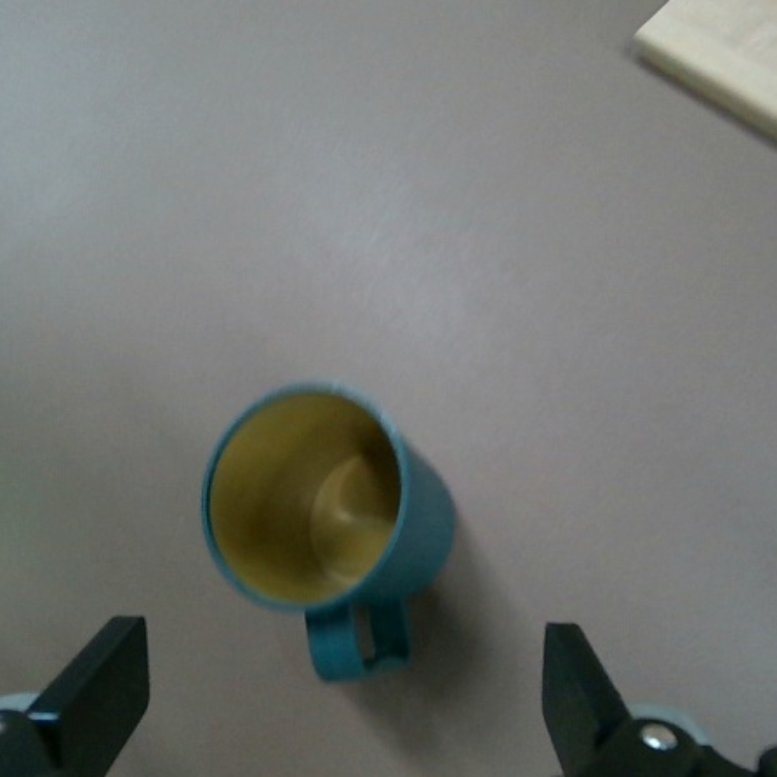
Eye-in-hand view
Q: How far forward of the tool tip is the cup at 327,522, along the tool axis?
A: 17.6 cm.
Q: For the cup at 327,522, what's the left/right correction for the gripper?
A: Left by 2.1 cm.
